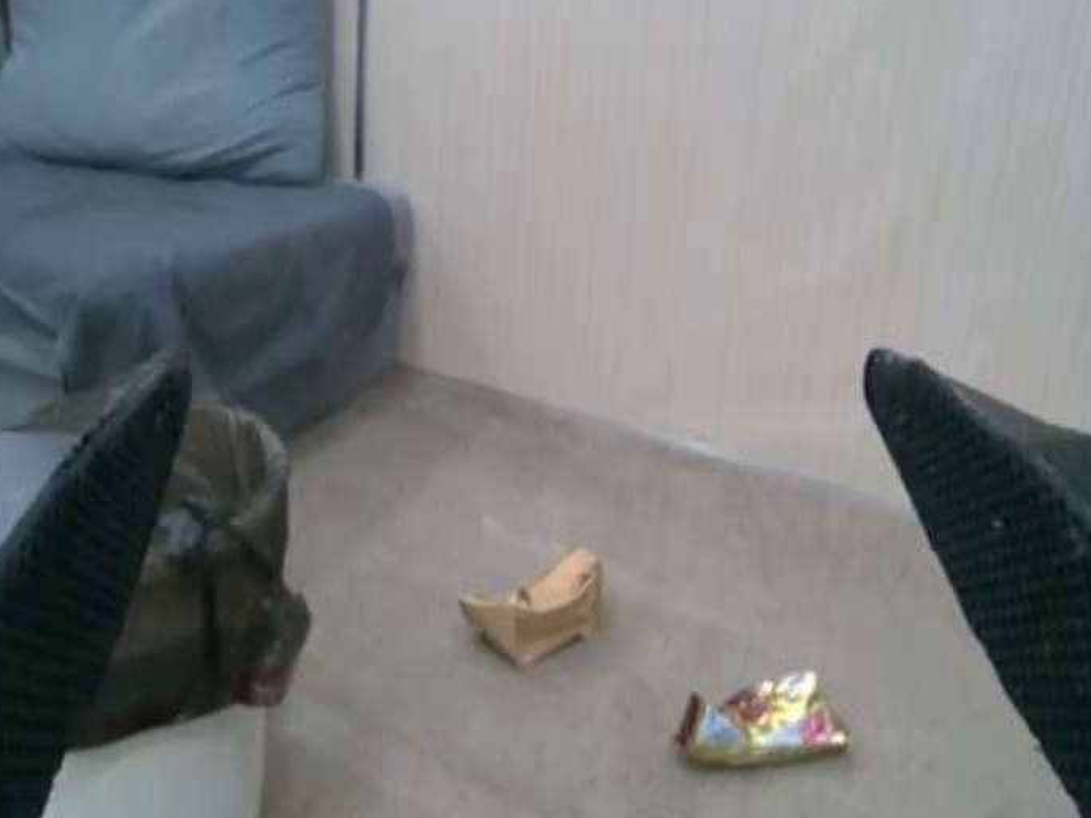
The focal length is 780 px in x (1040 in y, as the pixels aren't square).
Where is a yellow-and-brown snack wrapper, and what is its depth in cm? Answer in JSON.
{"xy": [773, 722], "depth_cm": 78.9}
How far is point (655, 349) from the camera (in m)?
1.456
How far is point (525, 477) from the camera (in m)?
1.311
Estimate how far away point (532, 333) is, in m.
1.566
